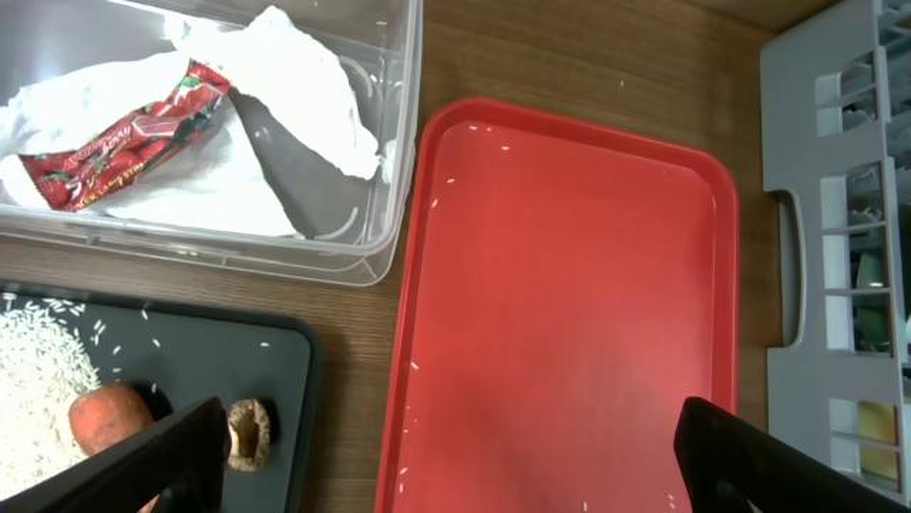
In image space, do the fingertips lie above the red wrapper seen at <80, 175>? no
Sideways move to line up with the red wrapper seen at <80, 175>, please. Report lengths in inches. 8.9 to the left
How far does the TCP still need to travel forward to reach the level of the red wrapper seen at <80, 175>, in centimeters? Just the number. 19.8
